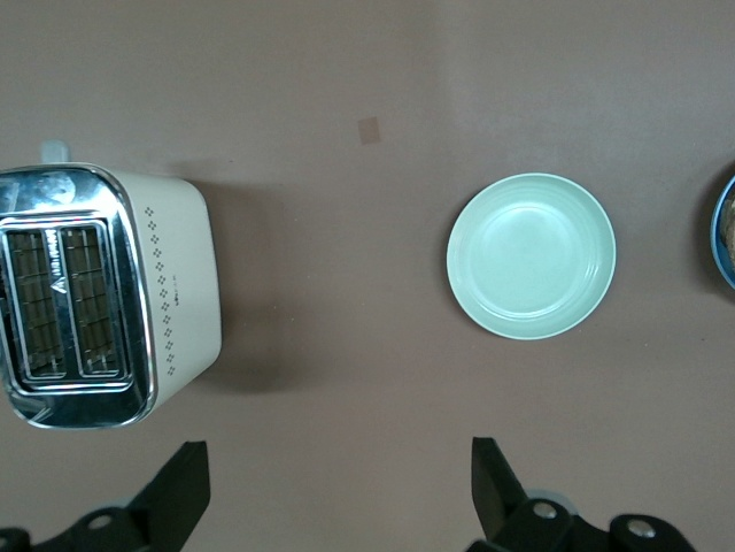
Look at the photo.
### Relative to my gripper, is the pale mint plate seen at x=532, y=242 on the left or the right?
right

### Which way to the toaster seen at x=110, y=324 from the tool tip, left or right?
left

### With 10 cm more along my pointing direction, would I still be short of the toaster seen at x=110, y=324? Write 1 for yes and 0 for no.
1

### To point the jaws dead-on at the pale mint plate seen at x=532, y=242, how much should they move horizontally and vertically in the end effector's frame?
right: 8 in, up: 3 in

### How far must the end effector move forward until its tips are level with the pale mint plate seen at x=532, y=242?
15 in

